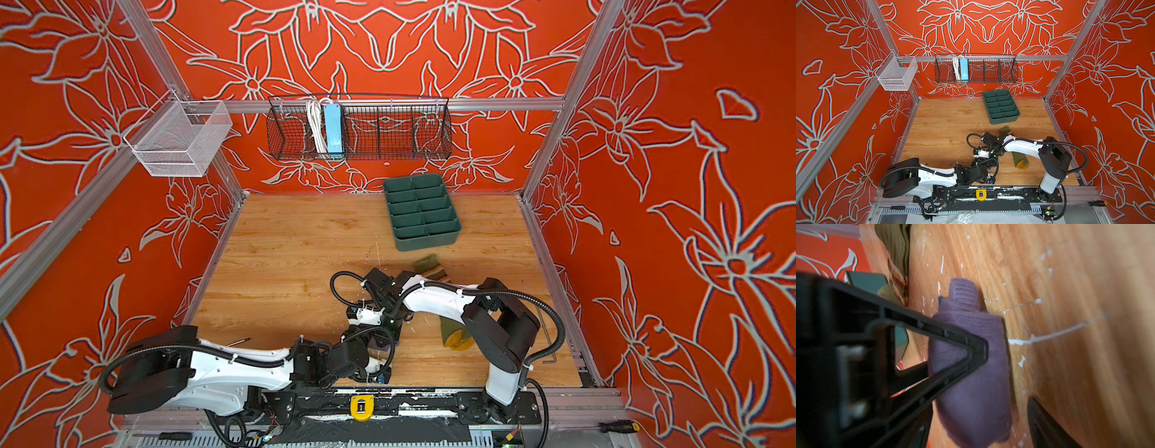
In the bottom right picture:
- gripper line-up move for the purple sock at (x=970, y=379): left by 0.4 cm and up by 2.2 cm
